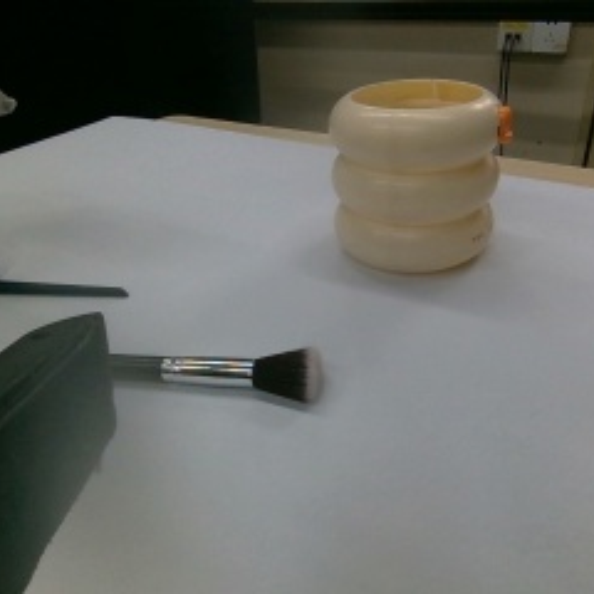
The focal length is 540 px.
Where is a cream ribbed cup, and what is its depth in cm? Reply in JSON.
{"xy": [412, 127], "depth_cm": 28.1}
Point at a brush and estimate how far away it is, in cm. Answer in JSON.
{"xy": [283, 374], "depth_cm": 24.3}
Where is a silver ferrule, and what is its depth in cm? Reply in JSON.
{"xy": [184, 370], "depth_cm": 25.5}
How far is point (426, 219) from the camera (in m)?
0.31
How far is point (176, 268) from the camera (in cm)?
35.9
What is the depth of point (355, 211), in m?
0.33
